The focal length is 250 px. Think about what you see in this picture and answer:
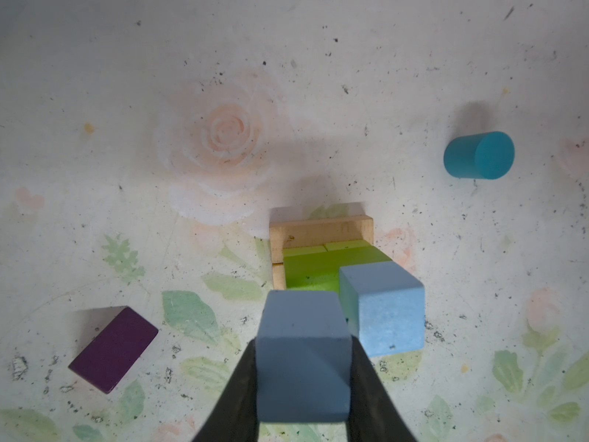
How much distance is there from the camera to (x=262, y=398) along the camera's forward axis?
0.262 ft

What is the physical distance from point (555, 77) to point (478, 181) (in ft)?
0.31

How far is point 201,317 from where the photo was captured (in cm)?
19.4

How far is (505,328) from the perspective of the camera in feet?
0.73

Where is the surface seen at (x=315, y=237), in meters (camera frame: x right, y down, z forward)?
(0.015, 0.011, 0.175)

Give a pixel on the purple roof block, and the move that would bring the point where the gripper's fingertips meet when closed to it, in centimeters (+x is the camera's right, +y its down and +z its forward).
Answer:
(113, 350), offset (-12.3, 3.3, 7.8)

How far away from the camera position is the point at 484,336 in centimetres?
22.1

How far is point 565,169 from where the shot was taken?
19.9cm

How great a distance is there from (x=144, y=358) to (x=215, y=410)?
169 mm

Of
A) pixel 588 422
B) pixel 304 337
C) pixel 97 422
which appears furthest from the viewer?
pixel 588 422

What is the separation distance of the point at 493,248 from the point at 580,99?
0.427ft

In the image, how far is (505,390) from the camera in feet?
0.77

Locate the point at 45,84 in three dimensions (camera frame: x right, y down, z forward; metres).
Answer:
(-0.154, -0.079, 0.157)

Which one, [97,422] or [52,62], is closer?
[52,62]

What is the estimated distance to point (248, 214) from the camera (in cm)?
18.3

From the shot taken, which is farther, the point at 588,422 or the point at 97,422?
the point at 588,422

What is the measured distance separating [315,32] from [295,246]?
137 mm

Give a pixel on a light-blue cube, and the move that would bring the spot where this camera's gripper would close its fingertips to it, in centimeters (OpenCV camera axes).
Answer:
(388, 309), offset (3.7, -1.3, 1.0)

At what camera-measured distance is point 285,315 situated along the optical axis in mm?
89
